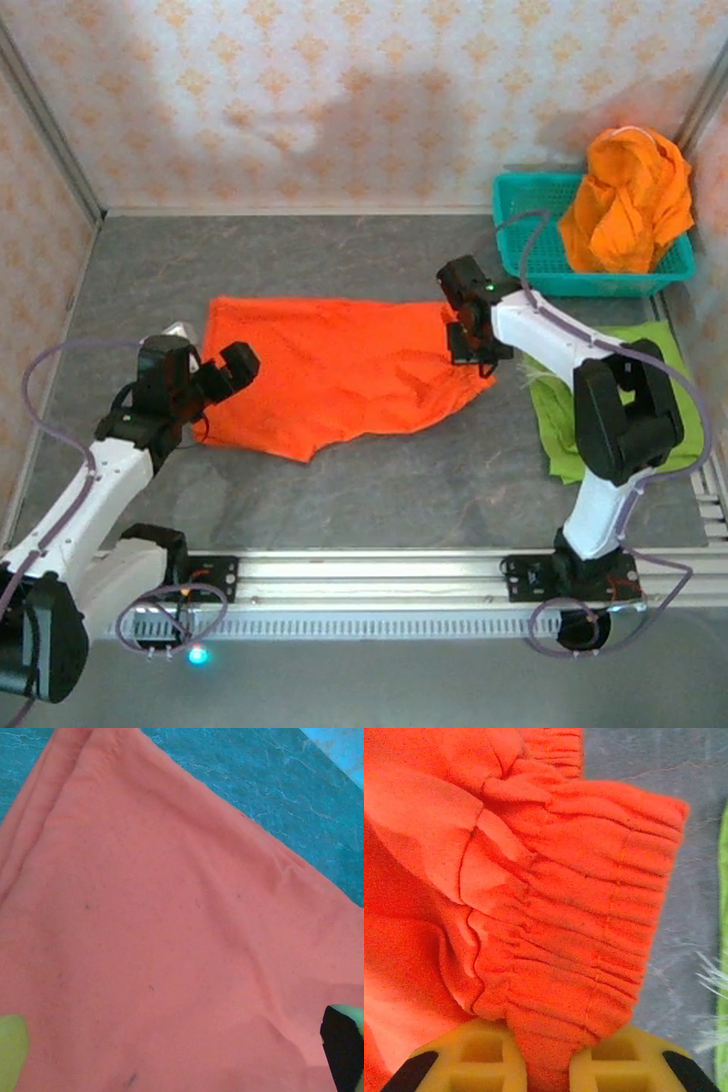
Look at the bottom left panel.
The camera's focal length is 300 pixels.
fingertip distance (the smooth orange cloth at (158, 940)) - 13.1cm
